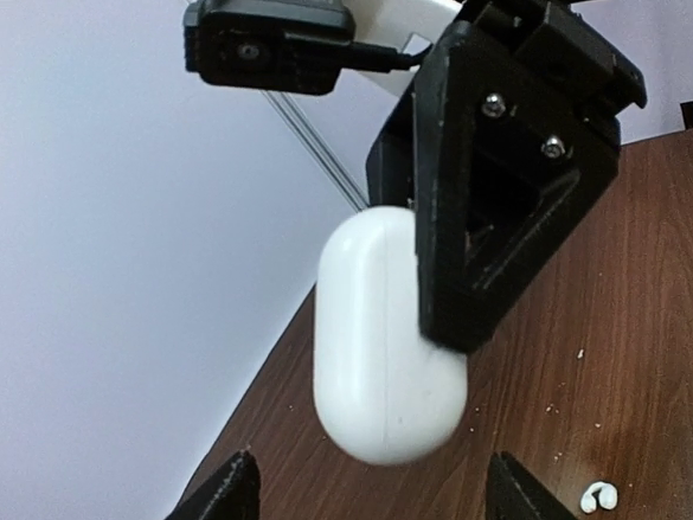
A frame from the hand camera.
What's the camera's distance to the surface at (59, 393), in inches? 18.4 in
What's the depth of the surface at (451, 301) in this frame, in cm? 8.8 cm
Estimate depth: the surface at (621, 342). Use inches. 11.7 in
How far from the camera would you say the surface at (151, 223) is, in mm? 616 mm
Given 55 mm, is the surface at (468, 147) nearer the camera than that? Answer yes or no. No
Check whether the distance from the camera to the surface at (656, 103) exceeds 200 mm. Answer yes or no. Yes
